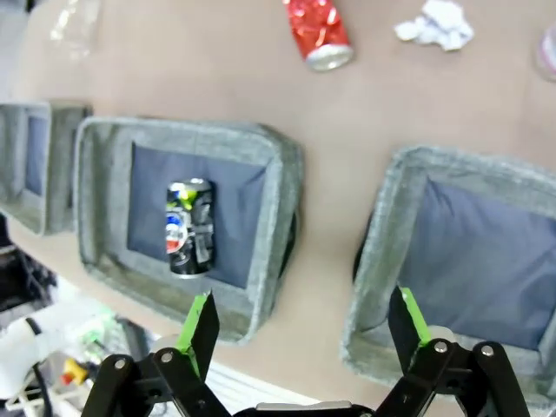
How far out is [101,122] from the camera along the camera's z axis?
1.102ft

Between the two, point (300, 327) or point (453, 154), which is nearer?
point (453, 154)

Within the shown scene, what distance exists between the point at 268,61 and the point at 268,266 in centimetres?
22.9

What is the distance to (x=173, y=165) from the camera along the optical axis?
0.396 meters

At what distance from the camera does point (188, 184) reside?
1.157ft

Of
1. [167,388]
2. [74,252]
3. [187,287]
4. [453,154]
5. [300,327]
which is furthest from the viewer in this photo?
[74,252]

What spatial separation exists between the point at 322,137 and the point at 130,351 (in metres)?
0.650

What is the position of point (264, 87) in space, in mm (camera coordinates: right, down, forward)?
(-13, -148, 345)

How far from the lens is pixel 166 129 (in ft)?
1.265

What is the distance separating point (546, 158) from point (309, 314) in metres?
0.332

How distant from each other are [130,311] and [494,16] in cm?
66.3

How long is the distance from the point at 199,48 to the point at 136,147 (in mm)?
160

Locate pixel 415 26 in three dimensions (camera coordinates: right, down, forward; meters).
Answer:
(0.142, -0.193, 0.261)

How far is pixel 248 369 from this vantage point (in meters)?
0.417

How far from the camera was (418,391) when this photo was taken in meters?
0.074

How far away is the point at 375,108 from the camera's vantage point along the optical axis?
0.308 m

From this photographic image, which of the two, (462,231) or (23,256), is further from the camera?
(23,256)

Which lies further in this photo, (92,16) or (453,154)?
(92,16)

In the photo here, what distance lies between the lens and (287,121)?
0.342m

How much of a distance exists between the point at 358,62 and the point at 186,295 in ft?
1.178

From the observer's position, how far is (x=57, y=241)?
53.2cm

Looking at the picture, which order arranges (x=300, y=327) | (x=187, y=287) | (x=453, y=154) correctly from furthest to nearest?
(x=187, y=287) > (x=300, y=327) > (x=453, y=154)

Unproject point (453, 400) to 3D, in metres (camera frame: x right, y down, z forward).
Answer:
(0.226, 0.234, 0.312)
